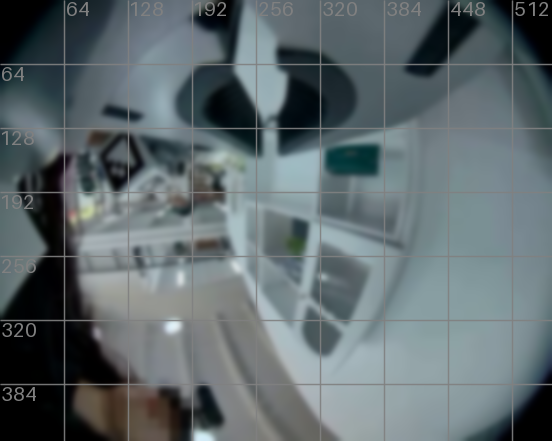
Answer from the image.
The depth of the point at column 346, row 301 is 0.37 m.
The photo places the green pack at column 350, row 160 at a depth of 0.35 m.
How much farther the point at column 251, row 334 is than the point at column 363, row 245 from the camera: 3.83 m.
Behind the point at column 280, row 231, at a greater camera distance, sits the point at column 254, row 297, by 0.97 m.
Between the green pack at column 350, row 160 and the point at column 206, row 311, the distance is 6.57 m.
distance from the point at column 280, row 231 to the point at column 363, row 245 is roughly 0.61 m
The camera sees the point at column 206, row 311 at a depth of 4.65 m.
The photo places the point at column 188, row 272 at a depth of 5.75 m.
